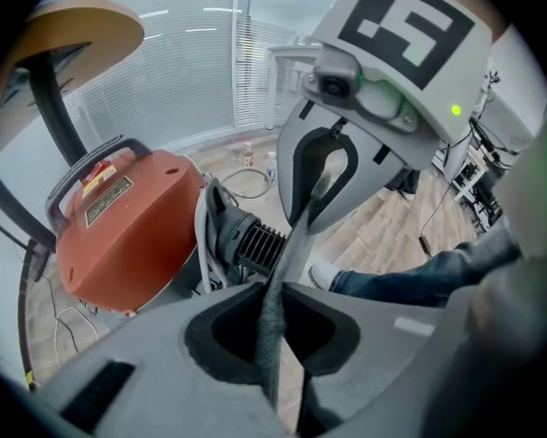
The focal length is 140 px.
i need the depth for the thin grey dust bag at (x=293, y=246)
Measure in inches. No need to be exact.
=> 5 in
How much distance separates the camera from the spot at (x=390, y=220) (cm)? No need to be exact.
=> 69 cm
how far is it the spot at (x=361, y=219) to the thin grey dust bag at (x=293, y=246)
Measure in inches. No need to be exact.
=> 28 in
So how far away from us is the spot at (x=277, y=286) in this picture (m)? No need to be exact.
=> 0.10 m
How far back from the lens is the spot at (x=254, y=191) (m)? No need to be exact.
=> 0.71 m
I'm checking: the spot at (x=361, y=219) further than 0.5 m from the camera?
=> Yes
